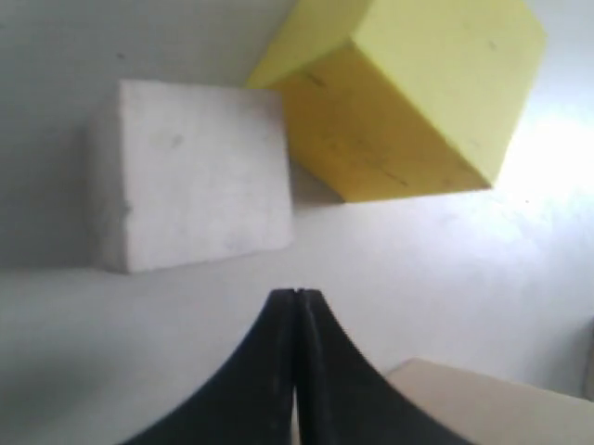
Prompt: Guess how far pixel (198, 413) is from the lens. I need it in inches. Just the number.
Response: 2.6

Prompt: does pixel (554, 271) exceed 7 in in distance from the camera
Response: Yes.

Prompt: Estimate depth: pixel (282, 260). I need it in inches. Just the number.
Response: 6.1

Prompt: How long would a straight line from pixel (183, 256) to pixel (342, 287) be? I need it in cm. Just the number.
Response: 8.8

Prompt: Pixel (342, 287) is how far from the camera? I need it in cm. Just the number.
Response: 16.9

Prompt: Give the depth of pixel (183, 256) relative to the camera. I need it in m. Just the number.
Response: 0.093

